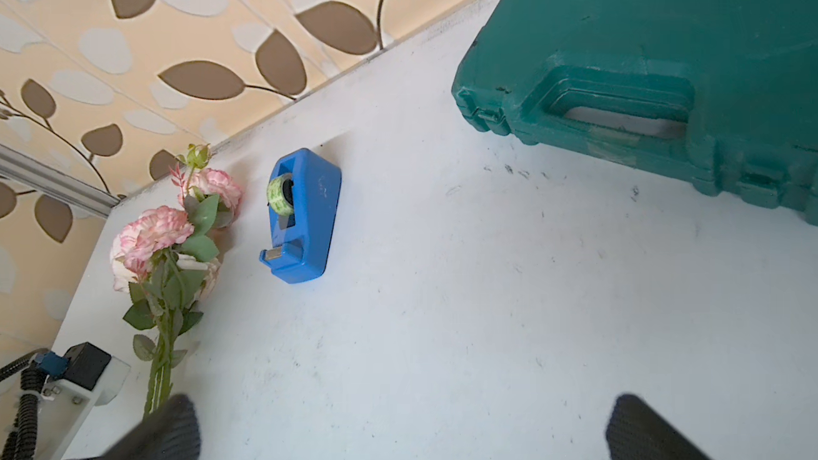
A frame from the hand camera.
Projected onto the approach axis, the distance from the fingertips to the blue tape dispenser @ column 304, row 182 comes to 300mm.
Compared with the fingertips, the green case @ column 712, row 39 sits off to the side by 166mm right.
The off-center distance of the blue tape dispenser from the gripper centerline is 95mm left.
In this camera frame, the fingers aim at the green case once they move up.
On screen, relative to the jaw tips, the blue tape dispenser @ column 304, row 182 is higher.
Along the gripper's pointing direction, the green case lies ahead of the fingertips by 173mm.
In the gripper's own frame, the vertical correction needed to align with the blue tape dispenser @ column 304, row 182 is 94mm down.
